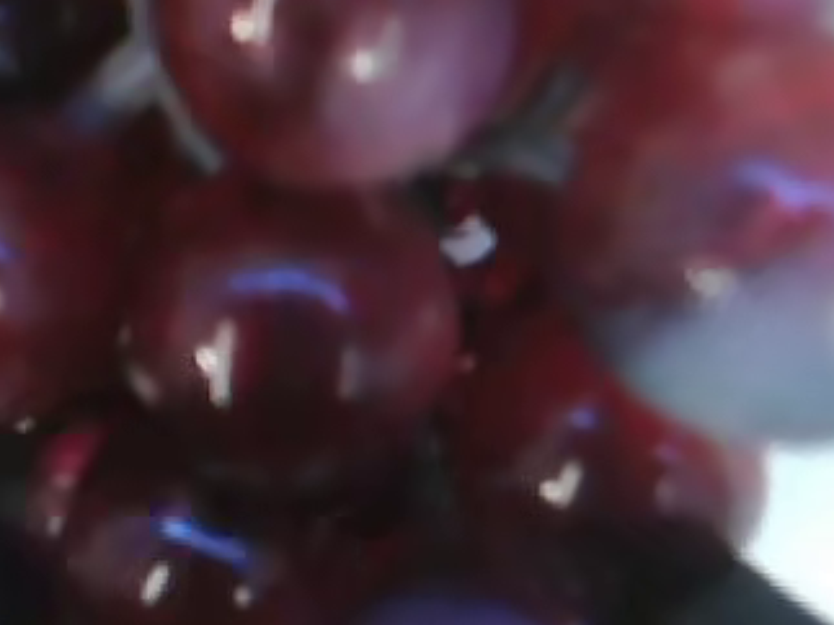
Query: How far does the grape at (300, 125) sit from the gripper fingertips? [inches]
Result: roughly 1.9 inches
